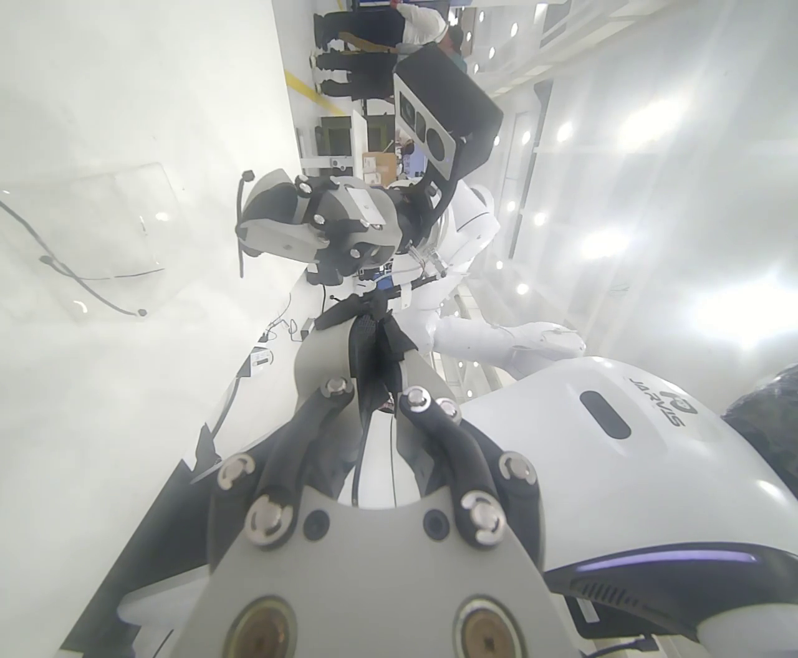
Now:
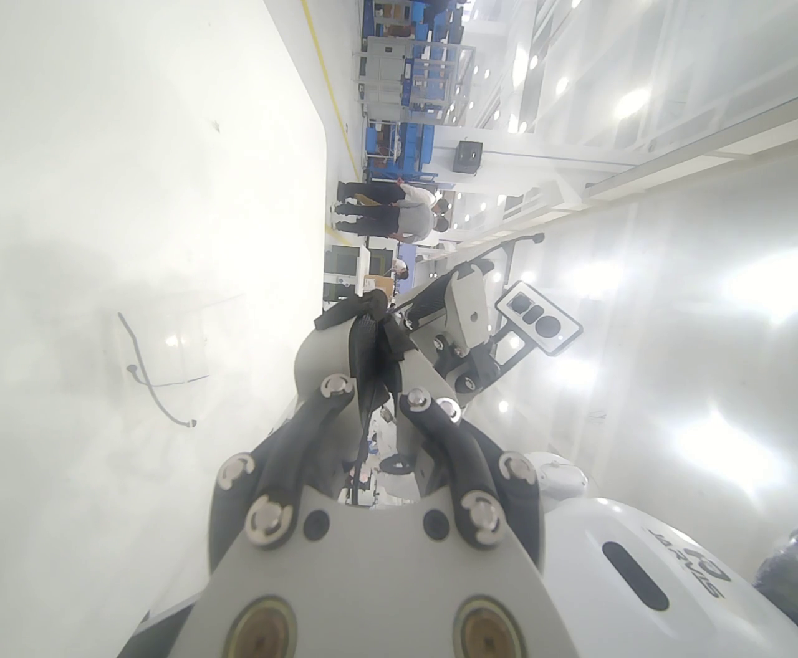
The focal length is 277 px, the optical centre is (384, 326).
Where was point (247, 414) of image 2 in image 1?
[233, 307]
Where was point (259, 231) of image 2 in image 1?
[176, 79]
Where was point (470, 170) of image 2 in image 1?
out of view
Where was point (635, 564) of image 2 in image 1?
[608, 407]
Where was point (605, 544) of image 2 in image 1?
[583, 393]
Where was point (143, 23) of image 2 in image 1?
out of view
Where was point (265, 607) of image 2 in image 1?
on the gripper
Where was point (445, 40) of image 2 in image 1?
out of view
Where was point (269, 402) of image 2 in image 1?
[258, 296]
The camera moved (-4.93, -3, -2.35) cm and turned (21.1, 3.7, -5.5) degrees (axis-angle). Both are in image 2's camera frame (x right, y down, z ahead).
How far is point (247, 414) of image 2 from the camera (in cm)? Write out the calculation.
Same point in image 1: (233, 307)
Lens distortion: small
With the camera's turn undone = (233, 307) rotated by (-21.1, -3.7, 5.5) degrees = (201, 396)
Parallax in x = 201 - 247 = -46 px
Pixels from centre = 201 - 384 = -183 px
Depth = (focal length * move right - pixels from centre * move ahead) / parallax = (277 * (-4.93) - (-183) * (-2.35)) / (-46) = (-1365.61 - 430.05) / (-46) = -1795.66 / (-46) = 39.0 cm
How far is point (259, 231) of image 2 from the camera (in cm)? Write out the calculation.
Same point in image 1: (176, 79)
Lens distortion: small
With the camera's turn undone = (176, 79) rotated by (-21.1, -3.7, 5.5) degrees = (213, 201)
Parallax in x = 213 - 259 = -46 px
Pixels from centre = 213 - 384 = -171 px
Depth = (focal length * move right - pixels from centre * move ahead) / parallax = (277 * (-4.93) - (-171) * (-2.35)) / (-46) = (-1365.61 - 401.85) / (-46) = -1767.46 / (-46) = 38.4 cm
